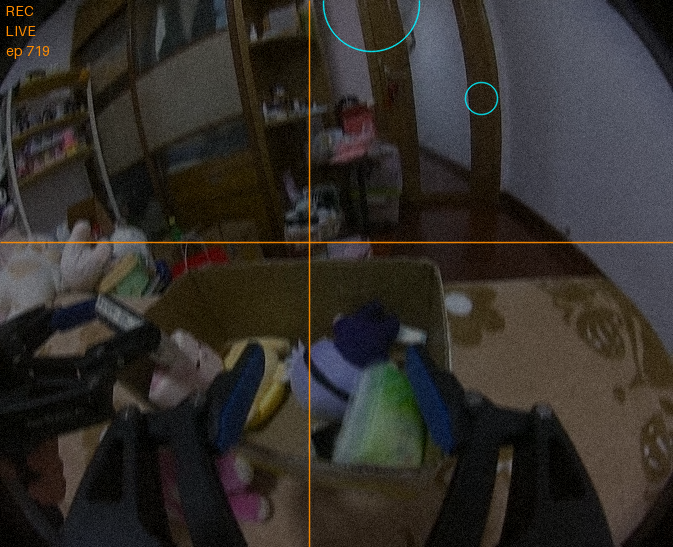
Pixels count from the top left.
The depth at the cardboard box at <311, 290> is 22 centimetres.
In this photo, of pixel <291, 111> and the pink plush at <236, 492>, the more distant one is pixel <291, 111>.
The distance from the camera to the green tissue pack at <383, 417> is 13 centimetres.
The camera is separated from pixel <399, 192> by 137 centimetres.
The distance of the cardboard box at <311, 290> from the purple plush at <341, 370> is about 7 centimetres.
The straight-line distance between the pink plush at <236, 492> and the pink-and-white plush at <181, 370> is 10 centimetres.
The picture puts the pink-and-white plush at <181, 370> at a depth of 16 centimetres.
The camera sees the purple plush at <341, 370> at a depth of 18 centimetres.
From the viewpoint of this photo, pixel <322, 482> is 13 centimetres away.
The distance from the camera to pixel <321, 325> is 24 centimetres.
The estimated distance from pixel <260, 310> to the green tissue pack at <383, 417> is 17 centimetres.
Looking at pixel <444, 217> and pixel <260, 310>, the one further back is pixel <444, 217>.
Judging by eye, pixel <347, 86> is 132 centimetres from the camera.
